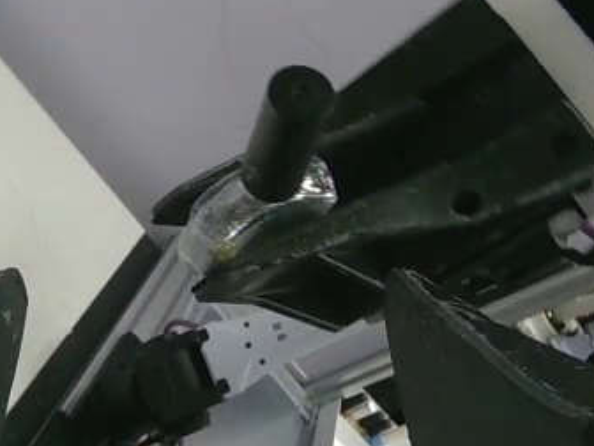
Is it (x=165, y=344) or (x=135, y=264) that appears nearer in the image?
(x=165, y=344)

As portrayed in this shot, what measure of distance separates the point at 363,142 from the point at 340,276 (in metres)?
0.041

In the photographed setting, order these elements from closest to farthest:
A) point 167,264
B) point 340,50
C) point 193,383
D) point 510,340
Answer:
point 510,340 < point 193,383 < point 340,50 < point 167,264

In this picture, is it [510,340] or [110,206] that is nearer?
[510,340]

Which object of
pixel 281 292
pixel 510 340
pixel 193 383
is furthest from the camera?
pixel 193 383

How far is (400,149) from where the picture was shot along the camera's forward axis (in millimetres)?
228

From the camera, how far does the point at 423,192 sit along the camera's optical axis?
20.3 cm

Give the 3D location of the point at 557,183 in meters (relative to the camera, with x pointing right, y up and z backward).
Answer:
(0.074, 0.012, -0.208)

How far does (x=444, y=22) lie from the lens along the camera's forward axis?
0.225 m

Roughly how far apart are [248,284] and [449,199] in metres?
0.064

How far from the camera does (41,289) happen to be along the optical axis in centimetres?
67.3

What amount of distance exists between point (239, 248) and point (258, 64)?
652 mm

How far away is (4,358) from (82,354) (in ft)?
1.897

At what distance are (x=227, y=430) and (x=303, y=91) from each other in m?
0.727

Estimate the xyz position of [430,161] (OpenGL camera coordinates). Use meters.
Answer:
(0.042, 0.020, -0.230)

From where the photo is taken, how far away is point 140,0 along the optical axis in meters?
0.786

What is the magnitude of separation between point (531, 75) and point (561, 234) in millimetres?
52

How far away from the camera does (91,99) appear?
852 mm

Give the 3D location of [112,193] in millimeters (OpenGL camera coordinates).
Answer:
(-231, 36, -844)

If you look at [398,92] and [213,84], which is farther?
[213,84]

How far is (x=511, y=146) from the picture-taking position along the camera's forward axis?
21.3cm

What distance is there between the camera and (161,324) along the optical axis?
797mm

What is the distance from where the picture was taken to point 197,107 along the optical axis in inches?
32.91
